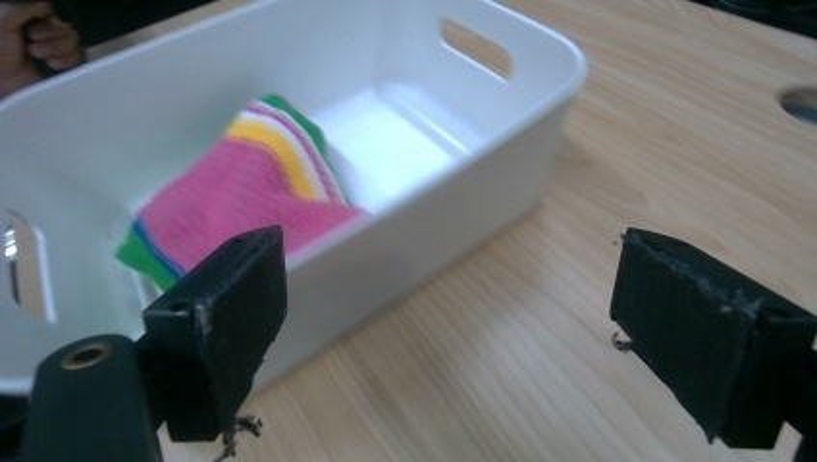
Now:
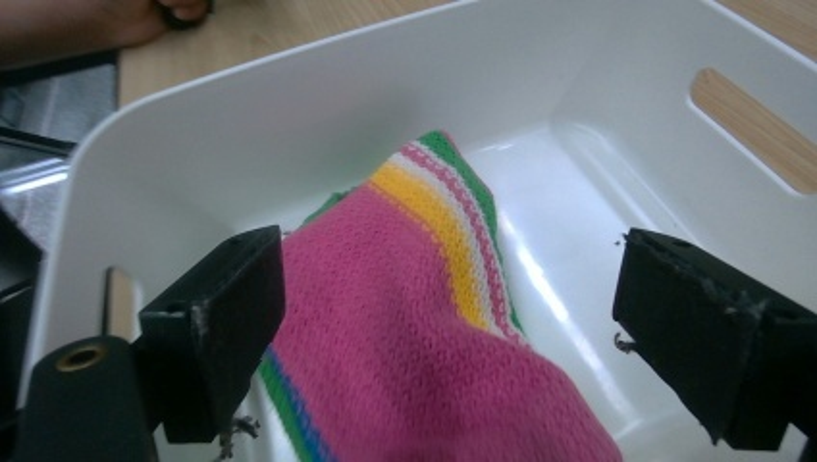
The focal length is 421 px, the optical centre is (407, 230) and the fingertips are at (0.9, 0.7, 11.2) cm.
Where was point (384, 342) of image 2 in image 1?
[246, 225]
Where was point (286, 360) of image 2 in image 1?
[170, 252]
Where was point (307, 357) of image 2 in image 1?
[188, 249]
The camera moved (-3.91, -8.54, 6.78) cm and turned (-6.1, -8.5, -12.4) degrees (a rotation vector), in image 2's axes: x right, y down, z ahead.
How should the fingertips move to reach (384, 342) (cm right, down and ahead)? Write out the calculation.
Same point in image 1: (246, 225)
Lens distortion: small
With the camera's turn undone = (246, 225) rotated by (6.1, 8.5, 12.4) degrees = (322, 155)
Shift in y = 155 − 342 = -187 px
Pixels from centre = 155 − 230 = -75 px
Depth = (focal length × move down − pixels from centre × move ahead) / shift = (421 × (-8.54) − (-75) × 6.78) / (-187) = (-3595.34 − (-508.5)) / (-187) = -3086.84 / (-187) = 16.5 cm
Right of the camera = (x − centre x) × depth / focal length = (384 − 407) × 16.5 / 421 = -0.9 cm
Down from the camera = (y − centre y) × depth / focal length = (342 − 230) × 16.5 / 421 = 4.4 cm
Offset = (right, down, depth) − fingertips = (-0.9, 4.4, 16.5) − (0.9, 0.7, 11.2) = (-1.8, 3.7, 5.3) cm
Would closing now pinch that exact spot? no
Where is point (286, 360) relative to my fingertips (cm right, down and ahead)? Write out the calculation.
Same point in image 1: (170, 252)
Lens distortion: small
With the camera's turn undone = (170, 252) rotated by (6.1, 8.5, 12.4) degrees = (250, 166)
Shift in y = 166 − 360 = -194 px
Pixels from centre = 166 − 230 = -64 px
Depth = (focal length × move down − pixels from centre × move ahead) / shift = (421 × (-8.54) − (-64) × 6.78) / (-194) = (-3595.34 − (-433.92)) / (-194) = -3161.42 / (-194) = 16.3 cm
Right of the camera = (x − centre x) × depth / focal length = (286 − 407) × 16.3 / 421 = -4.7 cm
Down from the camera = (y − centre y) × depth / focal length = (360 − 230) × 16.3 / 421 = 5.0 cm
Offset = (right, down, depth) − fingertips = (-4.7, 5.0, 16.3) − (0.9, 0.7, 11.2) = (-5.6, 4.3, 5.1) cm
Would closing now pinch that exact spot? no
